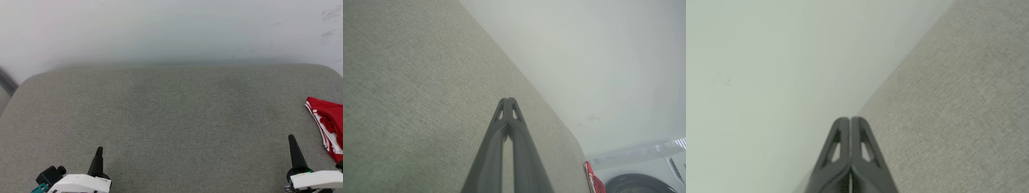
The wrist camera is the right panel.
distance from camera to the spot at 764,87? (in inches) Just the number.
28
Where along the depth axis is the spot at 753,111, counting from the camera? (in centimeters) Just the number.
76
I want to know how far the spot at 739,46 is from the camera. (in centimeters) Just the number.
67
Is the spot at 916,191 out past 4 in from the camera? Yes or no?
Yes
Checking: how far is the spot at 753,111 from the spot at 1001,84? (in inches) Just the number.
26
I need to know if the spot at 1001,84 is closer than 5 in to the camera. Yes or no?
No
